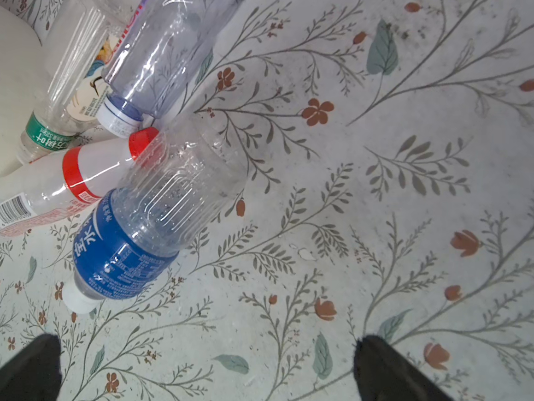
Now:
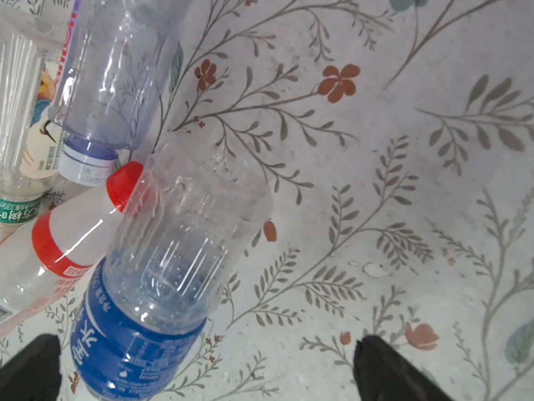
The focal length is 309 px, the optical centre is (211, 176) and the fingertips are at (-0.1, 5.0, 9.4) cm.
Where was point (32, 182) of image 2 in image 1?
[70, 121]
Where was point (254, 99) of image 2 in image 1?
[255, 107]
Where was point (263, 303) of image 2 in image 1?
[221, 260]
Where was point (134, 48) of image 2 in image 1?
[177, 43]
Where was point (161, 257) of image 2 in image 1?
[155, 193]
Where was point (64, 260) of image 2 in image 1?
[82, 185]
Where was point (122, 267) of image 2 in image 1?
[126, 194]
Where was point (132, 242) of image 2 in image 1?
[138, 179]
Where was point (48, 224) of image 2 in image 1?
[77, 155]
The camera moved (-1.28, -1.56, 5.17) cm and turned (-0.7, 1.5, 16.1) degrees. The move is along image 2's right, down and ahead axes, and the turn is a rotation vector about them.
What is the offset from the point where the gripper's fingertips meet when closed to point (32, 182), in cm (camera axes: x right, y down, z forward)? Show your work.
Same point in image 1: (70, 121)
Lens distortion: small, but non-square pixels can throw off triangulation
Estimated depth ≈ 21.8 cm
Right of the camera = (x − centre x) × depth ÷ focal length = (32 − 211) × 21.8 ÷ 309 = -12.6 cm
Down from the camera = (y − centre y) × depth ÷ focal length = (182 − 176) × 21.8 ÷ 309 = 0.4 cm
From the fingertips = (right, down, depth) − fingertips = (-12.6, 0.4, 21.8) − (-0.1, 5.0, 9.4) = (-12.5, -4.6, 12.4) cm
Between the fingers? no
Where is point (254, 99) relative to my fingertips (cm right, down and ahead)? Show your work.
Same point in image 1: (255, 107)
Lens distortion: small
Without the rotation = (255, 107) rotated by (0.7, -1.5, -16.1) degrees = (226, 95)
Disparity in x = 226 − 254 = -28 px
Pixels from centre = 226 − 211 = 15 px
Depth = (focal length × move right − pixels from centre × move ahead) ÷ disparity = (309 × (-1.28) − 15 × 5.17) ÷ (-28) = (-395.52 − 77.55) ÷ (-28) = -473.07 ÷ (-28) = 16.9 cm
Right of the camera ≈ 2.3 cm
Down from the camera ≈ -4.0 cm
From the fingertips = (right, down, depth) − fingertips = (2.3, -4.0, 16.9) − (-0.1, 5.0, 9.4) = (2.4, -9.0, 7.5) cm
Between the fingers? no
